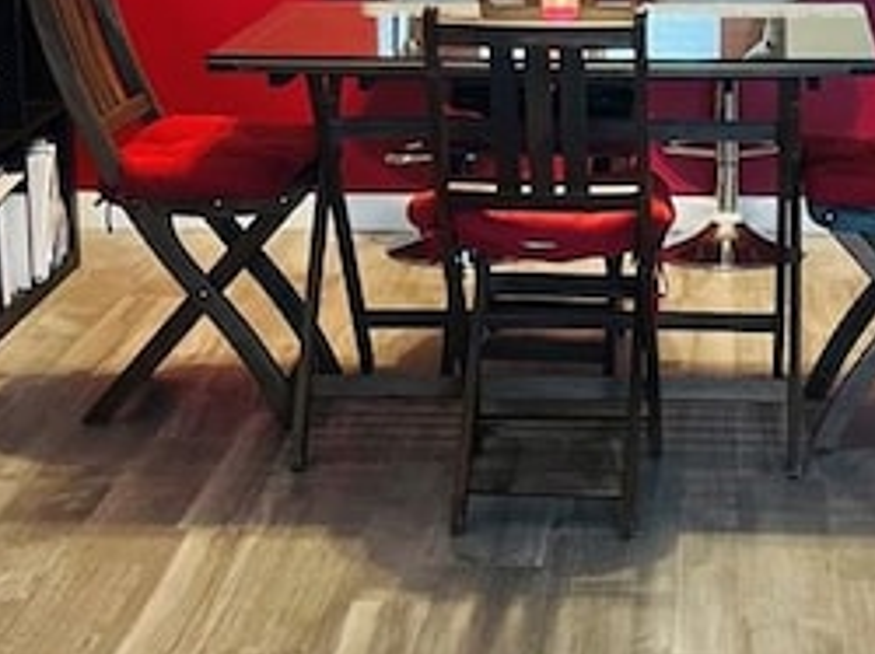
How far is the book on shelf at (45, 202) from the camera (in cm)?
507.0
